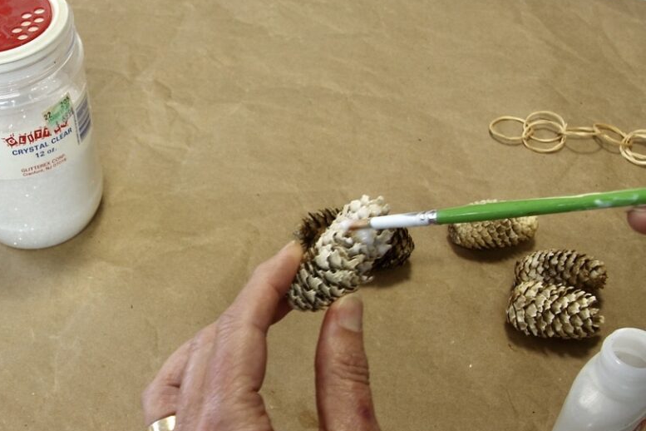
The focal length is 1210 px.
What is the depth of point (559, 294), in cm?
59.7
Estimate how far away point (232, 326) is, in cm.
45.8
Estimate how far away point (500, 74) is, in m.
0.753
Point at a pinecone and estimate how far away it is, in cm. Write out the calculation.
Position in the image: (342, 254)
Edge pixels: (288, 295), (388, 211)
Apparent span = √((388 - 288)² + (295 - 211)²) = 131 px
True span ≈ 5.2 cm
Distance = focal length · true span / apparent span = 1210 · 5.2 / 131 = 48.0 cm
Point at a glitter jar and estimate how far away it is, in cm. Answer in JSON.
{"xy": [16, 110], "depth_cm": 57.7}
